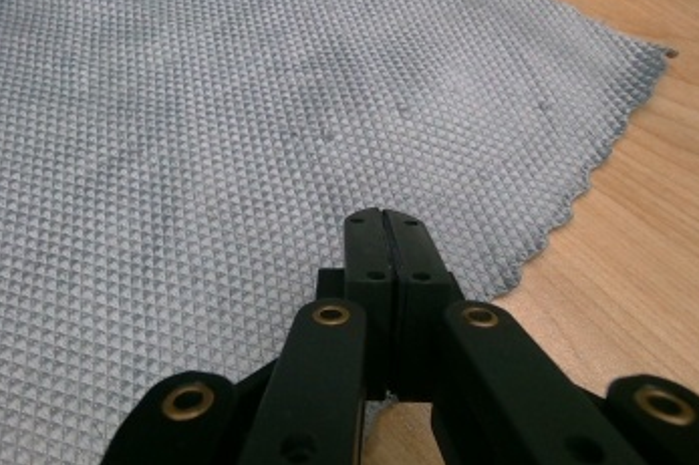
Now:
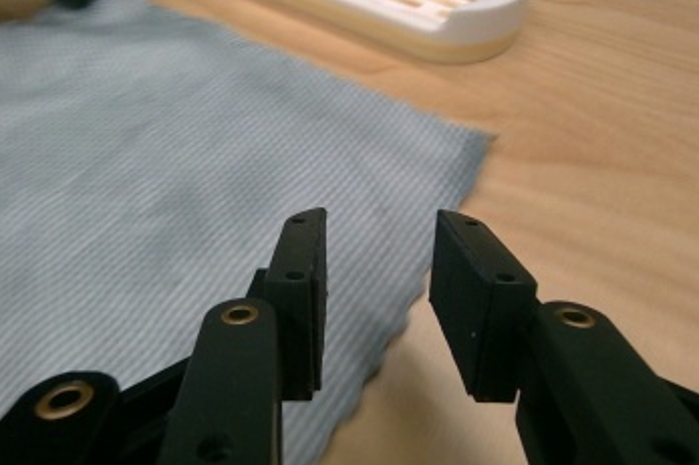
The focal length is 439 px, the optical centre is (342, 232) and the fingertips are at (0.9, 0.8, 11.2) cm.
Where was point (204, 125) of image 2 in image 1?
out of view
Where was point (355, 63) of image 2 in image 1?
out of view
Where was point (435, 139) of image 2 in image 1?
[604, 47]
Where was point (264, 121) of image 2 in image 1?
out of view
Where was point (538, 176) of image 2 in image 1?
out of view
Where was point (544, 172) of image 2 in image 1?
out of view
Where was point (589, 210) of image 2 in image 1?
out of view
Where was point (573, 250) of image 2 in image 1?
out of view
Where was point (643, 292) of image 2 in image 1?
out of view
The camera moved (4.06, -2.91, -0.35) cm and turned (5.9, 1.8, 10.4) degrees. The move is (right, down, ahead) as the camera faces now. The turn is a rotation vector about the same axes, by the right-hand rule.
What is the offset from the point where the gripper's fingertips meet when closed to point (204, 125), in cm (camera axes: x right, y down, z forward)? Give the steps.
In image 1: out of view, so can't triangulate
Depth: about 17.9 cm
Right of the camera = (x - centre x) * depth / focal length = (204 - 342) * 17.9 / 439 = -5.6 cm
Down from the camera = (y - centre y) * depth / focal length = (125 - 232) * 17.9 / 439 = -4.4 cm
From the fingertips = (right, down, depth) - fingertips = (-5.6, -4.4, 17.9) - (0.9, 0.8, 11.2) = (-6.5, -5.2, 6.7) cm
Between the fingers? no
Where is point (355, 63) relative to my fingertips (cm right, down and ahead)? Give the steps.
In image 1: out of view, so can't triangulate
Depth: about 19.8 cm
Right of the camera = (x - centre x) * depth / focal length = (355 - 342) * 19.8 / 439 = 0.6 cm
Down from the camera = (y - centre y) * depth / focal length = (63 - 232) * 19.8 / 439 = -7.6 cm
From the fingertips = (right, down, depth) - fingertips = (0.6, -7.6, 19.8) - (0.9, 0.8, 11.2) = (-0.3, -8.4, 8.6) cm
Between the fingers? no
